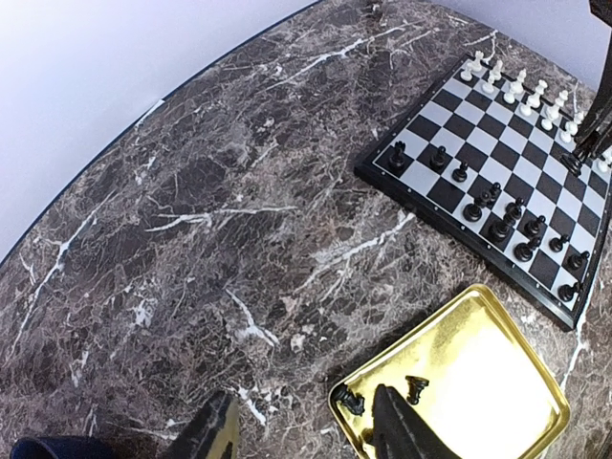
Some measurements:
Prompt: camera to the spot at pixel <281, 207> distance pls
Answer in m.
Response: It's 0.333 meters away.

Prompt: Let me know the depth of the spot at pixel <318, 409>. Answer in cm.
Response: I'd say 24.8 centimeters.

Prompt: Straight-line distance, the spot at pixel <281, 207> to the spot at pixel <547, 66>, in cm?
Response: roughly 51.3 centimeters

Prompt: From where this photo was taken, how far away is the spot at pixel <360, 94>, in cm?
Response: The depth is 39.2 centimeters.

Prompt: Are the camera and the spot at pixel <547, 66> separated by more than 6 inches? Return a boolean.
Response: true

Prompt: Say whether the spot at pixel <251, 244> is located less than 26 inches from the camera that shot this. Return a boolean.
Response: true

